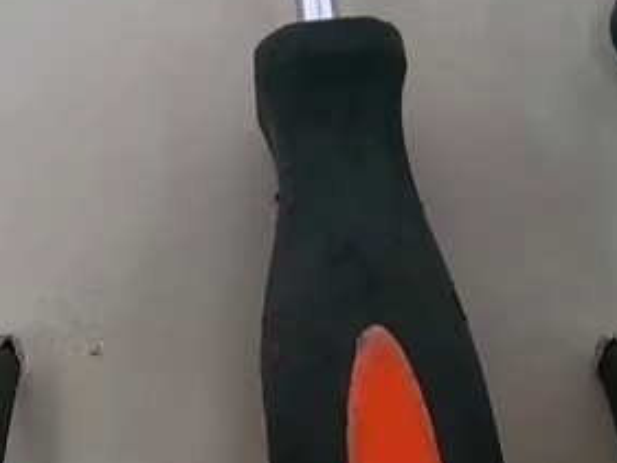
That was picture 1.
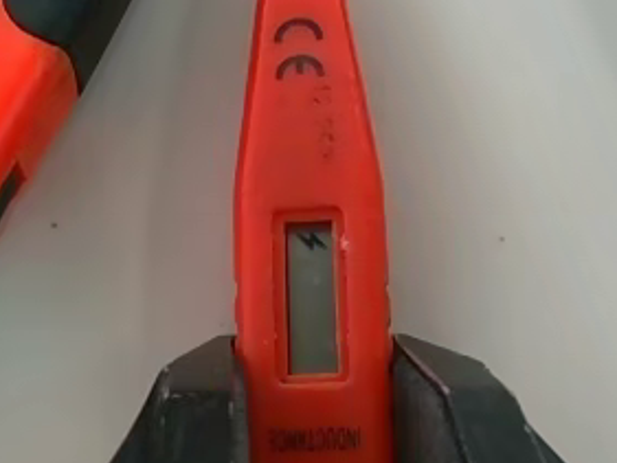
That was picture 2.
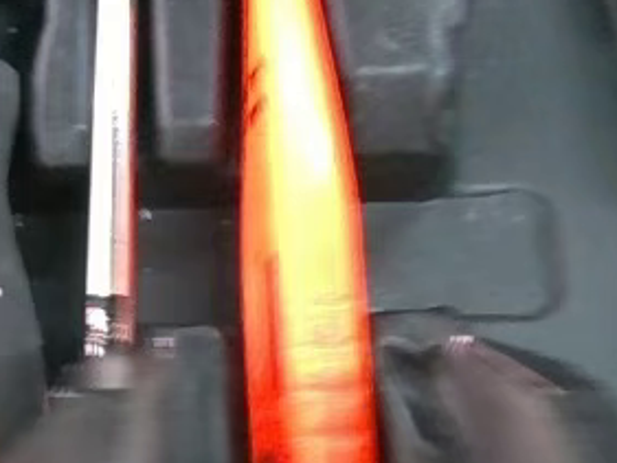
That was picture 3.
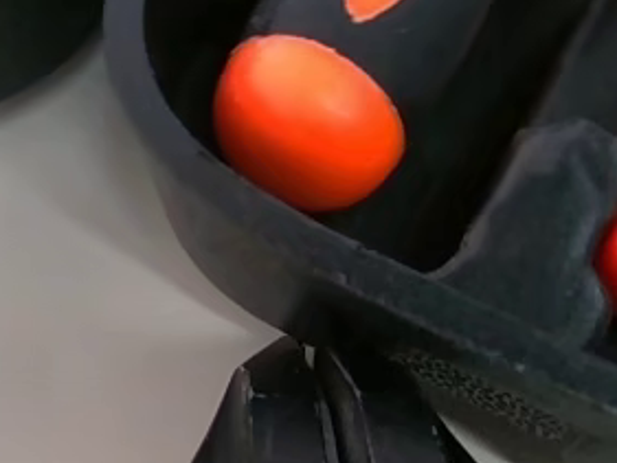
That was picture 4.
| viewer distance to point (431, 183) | 10.9cm |
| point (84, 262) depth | 10.6cm |
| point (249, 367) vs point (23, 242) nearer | point (249, 367) |
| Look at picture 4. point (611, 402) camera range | 7.1cm |
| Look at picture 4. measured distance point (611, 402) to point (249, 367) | 3.3cm |
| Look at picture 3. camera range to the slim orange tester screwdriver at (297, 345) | 9.8cm |
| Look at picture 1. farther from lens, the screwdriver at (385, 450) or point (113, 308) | point (113, 308) |
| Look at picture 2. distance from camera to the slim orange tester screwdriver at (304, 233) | 9.4cm |
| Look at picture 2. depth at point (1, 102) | 9.3cm |
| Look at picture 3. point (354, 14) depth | 11.4cm |
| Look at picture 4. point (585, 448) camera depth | 8.0cm |
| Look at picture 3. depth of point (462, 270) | 12.4cm |
